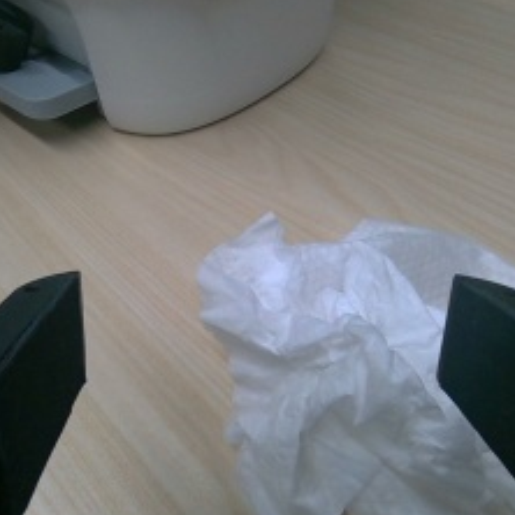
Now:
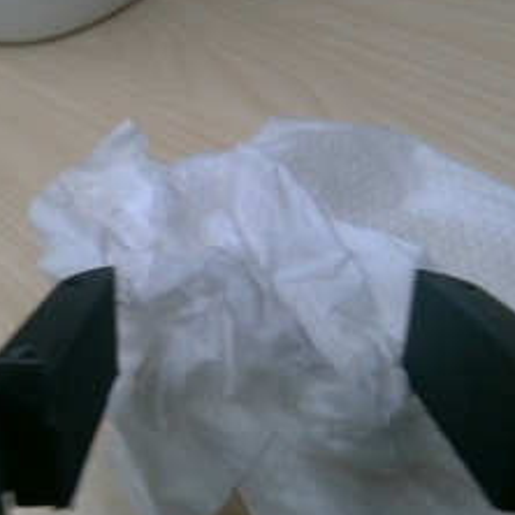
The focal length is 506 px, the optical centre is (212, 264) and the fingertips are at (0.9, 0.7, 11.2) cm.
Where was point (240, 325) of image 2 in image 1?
[374, 370]
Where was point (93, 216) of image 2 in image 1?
[241, 283]
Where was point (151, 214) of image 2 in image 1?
[286, 285]
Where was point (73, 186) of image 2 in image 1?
[223, 258]
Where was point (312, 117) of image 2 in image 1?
[393, 220]
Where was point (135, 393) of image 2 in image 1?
[272, 420]
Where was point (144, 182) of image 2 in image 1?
[277, 260]
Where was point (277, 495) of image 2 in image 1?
[386, 510]
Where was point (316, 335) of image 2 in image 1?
[425, 385]
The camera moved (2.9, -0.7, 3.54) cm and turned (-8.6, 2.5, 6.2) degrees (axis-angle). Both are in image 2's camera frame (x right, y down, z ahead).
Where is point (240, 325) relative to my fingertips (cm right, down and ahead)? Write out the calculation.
Same point in image 1: (374, 370)
Lens distortion: small
Without the rotation = (374, 370) rotated by (8.6, -2.5, -6.2) degrees = (354, 276)
Disparity in x = 354 - 240 = 114 px
Pixels from centre = 354 - 212 = 142 px
Depth = (focal length * move right - pixels from centre * move ahead) / disparity = (506 * 2.9 - 142 * 3.54) / 114 = (1467.4 - 502.68) / 114 = 964.72 / 114 = 8.5 cm
Right of the camera = (x - centre x) * depth / focal length = (240 - 212) * 8.5 / 506 = 0.5 cm
Down from the camera = (y - centre y) * depth / focal length = (325 - 264) * 8.5 / 506 = 1.0 cm
Offset = (right, down, depth) - fingertips = (0.5, 1.0, 8.5) - (0.9, 0.7, 11.2) = (-0.4, 0.3, -2.7) cm
Between the fingers? maybe
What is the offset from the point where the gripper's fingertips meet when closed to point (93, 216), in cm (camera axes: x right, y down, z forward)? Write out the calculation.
Same point in image 1: (241, 283)
Lens distortion: small
Without the rotation = (241, 283) rotated by (8.6, -2.5, -6.2) degrees = (217, 205)
Disparity in x = 217 - 93 = 124 px
Pixels from centre = 217 - 212 = 5 px
Depth = (focal length * move right - pixels from centre * move ahead) / disparity = (506 * 2.9 - 5 * 3.54) / 124 = (1467.4 - 17.7) / 124 = 1449.7 / 124 = 11.7 cm
Right of the camera = (x - centre x) * depth / focal length = (93 - 212) * 11.7 / 506 = -2.8 cm
Down from the camera = (y - centre y) * depth / focal length = (216 - 264) * 11.7 / 506 = -1.1 cm
Offset = (right, down, depth) - fingertips = (-2.8, -1.1, 11.7) - (0.9, 0.7, 11.2) = (-3.7, -1.8, 0.5) cm
Between the fingers? maybe
